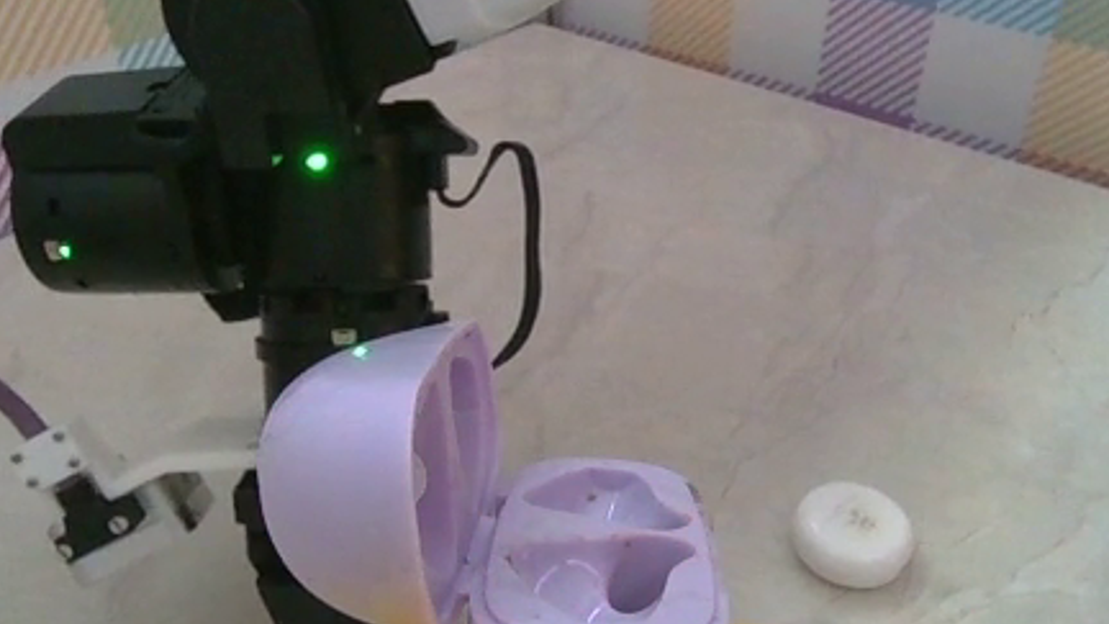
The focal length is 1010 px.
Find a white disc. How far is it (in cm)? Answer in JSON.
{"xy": [853, 537], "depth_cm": 40.4}
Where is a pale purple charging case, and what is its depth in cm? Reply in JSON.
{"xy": [576, 571], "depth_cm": 8.6}
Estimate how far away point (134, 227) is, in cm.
30.0
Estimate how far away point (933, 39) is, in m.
0.789
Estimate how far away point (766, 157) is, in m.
0.729
